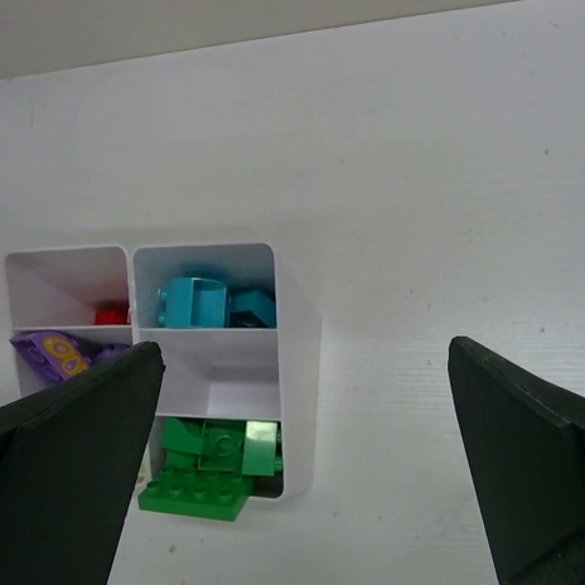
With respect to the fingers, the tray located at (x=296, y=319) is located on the left.
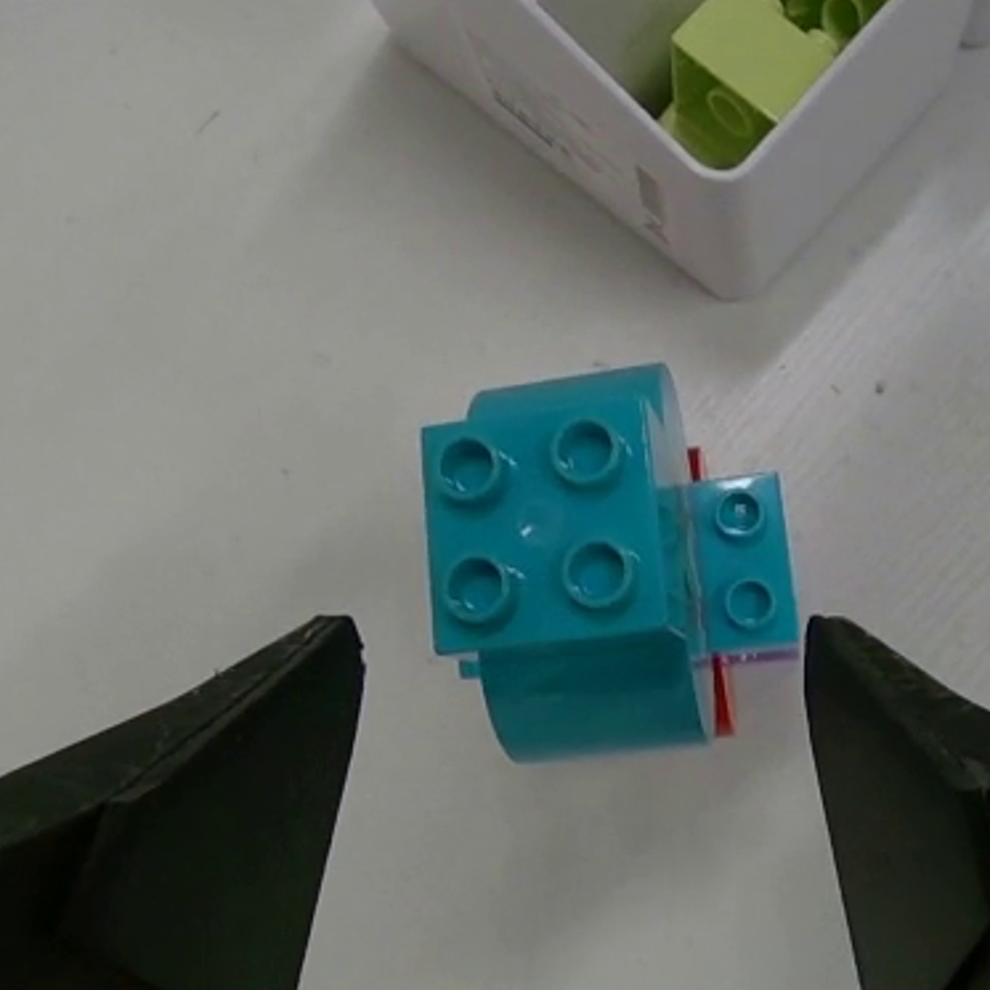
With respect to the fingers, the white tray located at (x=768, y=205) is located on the right.
